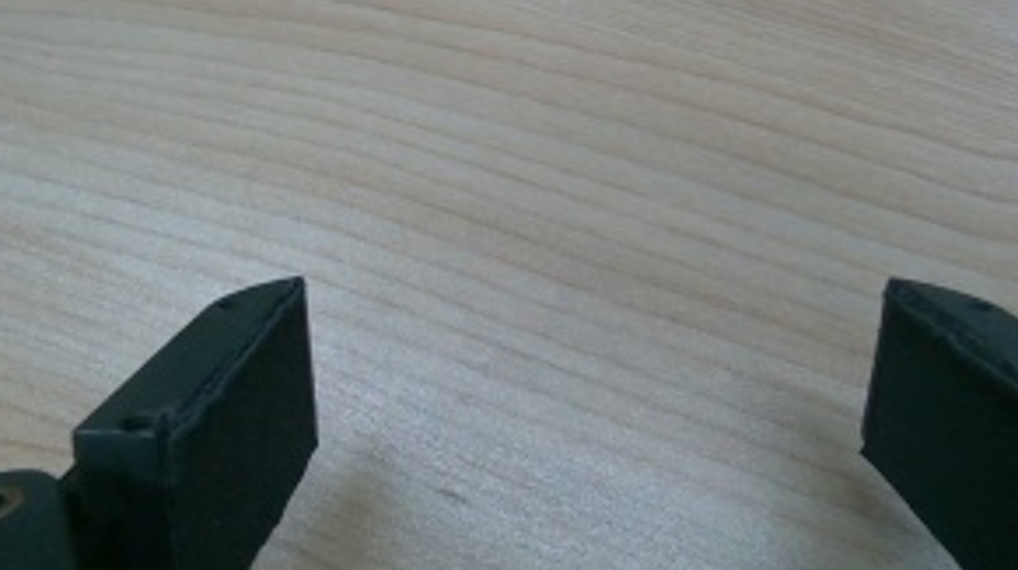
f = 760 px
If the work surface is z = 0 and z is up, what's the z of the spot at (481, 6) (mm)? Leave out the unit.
0

